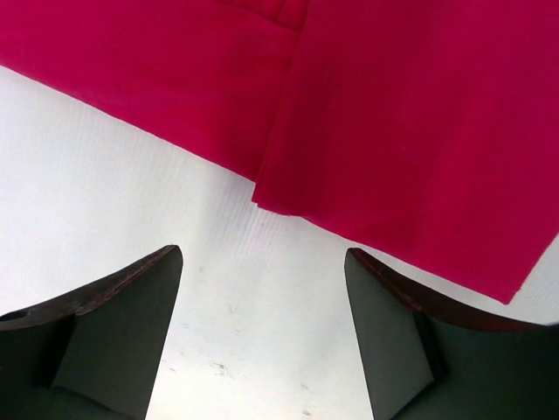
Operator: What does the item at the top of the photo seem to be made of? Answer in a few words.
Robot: Soft woven or knitted fabric
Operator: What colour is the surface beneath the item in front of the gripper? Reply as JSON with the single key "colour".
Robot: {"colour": "white"}
Operator: Which of these is closer to the viewer: pixel (341, 221) or pixel (351, 66)?
Robot: pixel (351, 66)
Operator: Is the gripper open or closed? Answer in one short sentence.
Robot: The gripper is open.
Operator: Can you tell if the spot located at (410, 115) is closer to the camera than pixel (16, 357)?
Robot: no
Operator: Please report how much more distance separates the camera from pixel (217, 196) than from pixel (308, 48).
Robot: 4.9 cm
